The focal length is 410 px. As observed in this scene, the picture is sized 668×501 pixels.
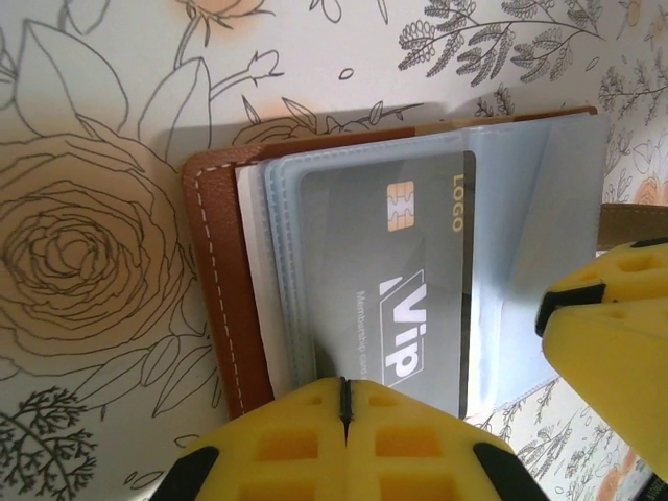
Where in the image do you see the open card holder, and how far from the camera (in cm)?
(209, 282), 7.8 cm

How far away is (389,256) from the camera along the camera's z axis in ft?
0.318

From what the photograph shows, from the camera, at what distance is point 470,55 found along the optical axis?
11.5 cm

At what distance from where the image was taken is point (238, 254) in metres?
0.079

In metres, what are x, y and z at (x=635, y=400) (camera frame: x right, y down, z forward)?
(0.065, 0.033, 0.088)

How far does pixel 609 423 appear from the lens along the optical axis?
9.5cm

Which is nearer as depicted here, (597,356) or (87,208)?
(87,208)

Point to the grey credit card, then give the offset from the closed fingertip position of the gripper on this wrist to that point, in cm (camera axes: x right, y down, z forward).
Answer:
[418,271], offset (1.9, -2.9, 1.0)

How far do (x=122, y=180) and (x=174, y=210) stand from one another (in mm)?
10

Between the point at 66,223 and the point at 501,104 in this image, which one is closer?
the point at 66,223

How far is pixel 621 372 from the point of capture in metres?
0.090

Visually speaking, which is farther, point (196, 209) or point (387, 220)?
point (387, 220)

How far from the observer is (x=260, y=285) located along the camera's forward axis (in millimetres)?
81

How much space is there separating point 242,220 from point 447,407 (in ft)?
0.287

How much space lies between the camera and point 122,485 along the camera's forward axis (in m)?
0.081

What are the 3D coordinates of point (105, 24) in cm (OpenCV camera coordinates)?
(-3.7, -3.6, 6.5)

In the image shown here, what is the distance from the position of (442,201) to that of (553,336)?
4.6cm

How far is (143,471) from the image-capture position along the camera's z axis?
8.3 centimetres
